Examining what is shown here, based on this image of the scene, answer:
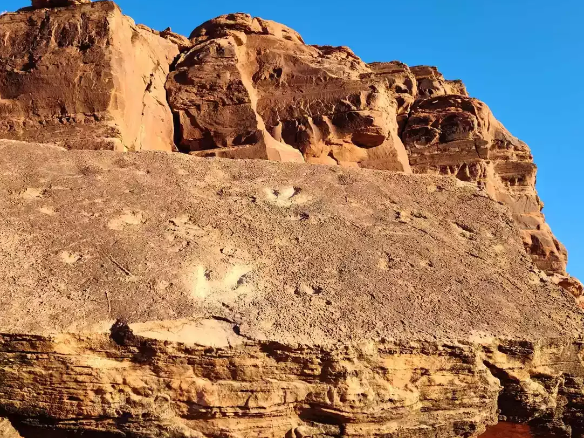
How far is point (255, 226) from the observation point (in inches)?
192

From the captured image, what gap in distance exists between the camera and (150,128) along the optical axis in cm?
811

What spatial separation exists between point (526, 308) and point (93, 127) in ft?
17.4

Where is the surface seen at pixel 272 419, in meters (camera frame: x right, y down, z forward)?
(-0.12, 1.25, 3.68)

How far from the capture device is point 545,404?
4.24 meters

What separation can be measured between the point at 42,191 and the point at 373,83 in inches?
232

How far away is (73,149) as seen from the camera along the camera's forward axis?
233 inches

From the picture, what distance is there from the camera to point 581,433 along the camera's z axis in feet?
14.5

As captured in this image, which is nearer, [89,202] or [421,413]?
[421,413]

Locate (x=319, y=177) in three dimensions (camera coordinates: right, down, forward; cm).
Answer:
(27, -40, 572)

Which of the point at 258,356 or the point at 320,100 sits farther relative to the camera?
the point at 320,100

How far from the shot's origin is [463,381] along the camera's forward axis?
3925 millimetres

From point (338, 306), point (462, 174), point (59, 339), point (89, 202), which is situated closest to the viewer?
point (59, 339)

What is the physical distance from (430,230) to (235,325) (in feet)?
7.30

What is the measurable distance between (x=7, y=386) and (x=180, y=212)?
6.27 ft

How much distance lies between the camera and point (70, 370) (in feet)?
11.3

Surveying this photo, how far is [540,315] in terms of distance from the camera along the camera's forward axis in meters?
4.38

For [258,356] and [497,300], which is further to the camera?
[497,300]

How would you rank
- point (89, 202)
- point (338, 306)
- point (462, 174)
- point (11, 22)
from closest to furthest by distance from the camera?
point (338, 306)
point (89, 202)
point (11, 22)
point (462, 174)

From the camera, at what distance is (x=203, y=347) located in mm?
3553

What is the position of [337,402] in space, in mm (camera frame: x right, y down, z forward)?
(285, 1139, 3675)

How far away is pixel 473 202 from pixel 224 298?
2869 millimetres

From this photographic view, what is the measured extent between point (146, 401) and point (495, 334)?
7.67 ft
